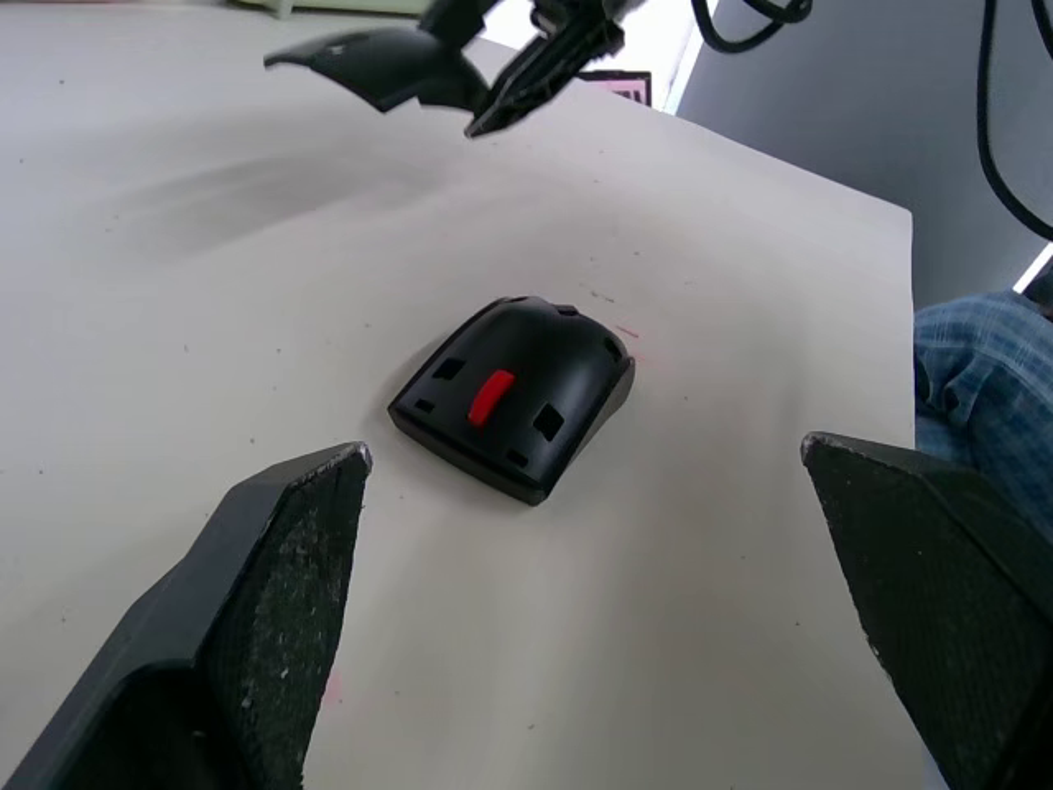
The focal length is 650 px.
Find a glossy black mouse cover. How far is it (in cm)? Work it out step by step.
Pixel: (528, 379)
Opposite edges: (451, 336), (584, 444)
Size in the image = sqrt((584 - 451)^2 + (444 - 336)^2) = 171 px
Real size ≈ 5.7 cm
Distance = focal length * real size / size in the image = 650 * 5.7 / 171 = 21.7 cm
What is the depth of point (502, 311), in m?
0.226
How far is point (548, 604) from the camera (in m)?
0.169
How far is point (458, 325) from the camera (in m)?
0.259
